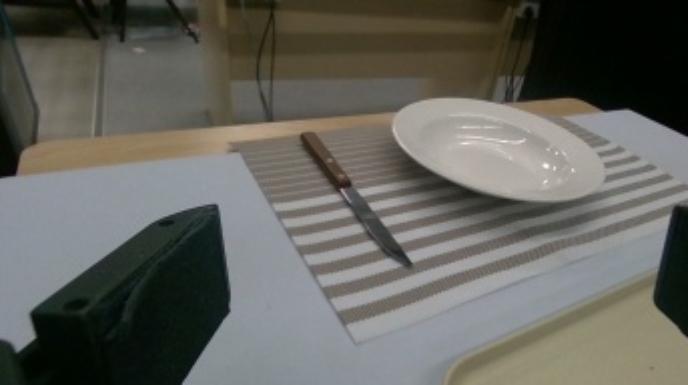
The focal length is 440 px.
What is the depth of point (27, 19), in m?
2.726
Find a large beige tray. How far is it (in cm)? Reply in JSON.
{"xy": [612, 383], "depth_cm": 25.6}
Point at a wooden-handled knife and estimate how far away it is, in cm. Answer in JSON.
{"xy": [358, 199], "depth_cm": 37.2}
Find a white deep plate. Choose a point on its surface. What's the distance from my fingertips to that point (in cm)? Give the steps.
Where the fingertips would meet: at (434, 220), depth ≈ 11.2 cm
White deep plate: at (496, 147), depth ≈ 48.8 cm
Ahead = object depth − fingertip depth = 48.8 − 11.2 = 37.6 cm
Right of the fingertips ≈ 10.3 cm
Down from the fingertips ≈ -7.5 cm
Total distance = √(ahead² + right² + down²) = √(37.6² + 10.3² + (-7.5)²) = 39.7 cm
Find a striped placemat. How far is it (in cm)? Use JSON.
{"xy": [472, 243], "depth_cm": 35.1}
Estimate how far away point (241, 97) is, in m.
1.547
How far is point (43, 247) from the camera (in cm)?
28.4
